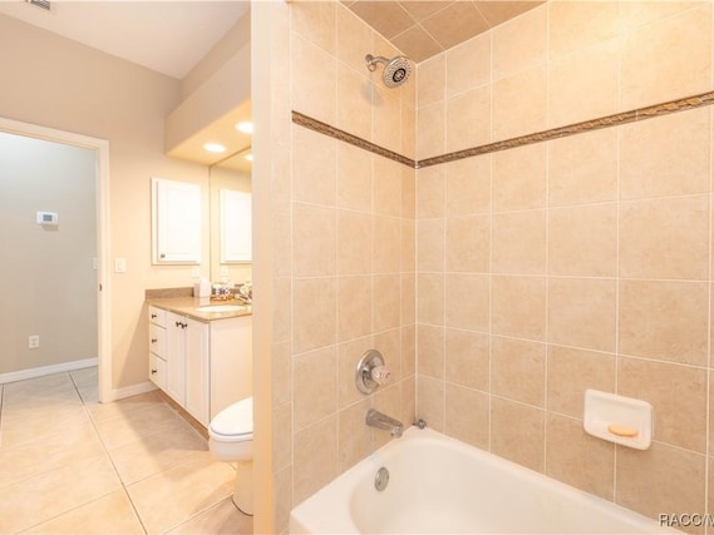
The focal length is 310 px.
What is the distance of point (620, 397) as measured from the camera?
3.52 feet

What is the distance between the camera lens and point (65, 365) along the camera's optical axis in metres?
3.14

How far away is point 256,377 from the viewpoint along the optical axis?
1016 millimetres

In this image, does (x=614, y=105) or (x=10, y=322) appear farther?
(x=10, y=322)

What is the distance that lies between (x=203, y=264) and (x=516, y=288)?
2776 mm

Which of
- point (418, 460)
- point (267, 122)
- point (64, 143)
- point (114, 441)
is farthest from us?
point (64, 143)

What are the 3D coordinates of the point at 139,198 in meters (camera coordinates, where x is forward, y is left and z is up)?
(2.65, 1.91, 0.61)

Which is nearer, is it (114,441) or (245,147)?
(114,441)

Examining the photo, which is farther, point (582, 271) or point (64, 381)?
point (64, 381)

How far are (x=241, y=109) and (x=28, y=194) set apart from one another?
105 inches

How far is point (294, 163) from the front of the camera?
1043 mm

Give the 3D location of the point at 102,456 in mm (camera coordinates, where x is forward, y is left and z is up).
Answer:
(1776, 1507, -1119)

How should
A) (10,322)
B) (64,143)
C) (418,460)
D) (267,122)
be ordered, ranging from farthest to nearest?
(10,322) > (64,143) > (418,460) > (267,122)

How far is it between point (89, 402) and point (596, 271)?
350cm

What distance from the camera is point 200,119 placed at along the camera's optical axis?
230 cm

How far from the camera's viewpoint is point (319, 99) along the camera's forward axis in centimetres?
112

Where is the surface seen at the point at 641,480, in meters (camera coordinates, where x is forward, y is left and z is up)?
(1.04, -0.95, -0.71)

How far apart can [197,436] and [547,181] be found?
2.47 meters

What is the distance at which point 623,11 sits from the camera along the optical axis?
107 centimetres

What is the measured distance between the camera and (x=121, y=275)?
2546 millimetres

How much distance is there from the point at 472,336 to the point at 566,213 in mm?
627

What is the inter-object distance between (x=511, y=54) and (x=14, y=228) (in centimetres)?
423

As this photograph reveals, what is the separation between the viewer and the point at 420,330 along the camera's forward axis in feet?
5.21
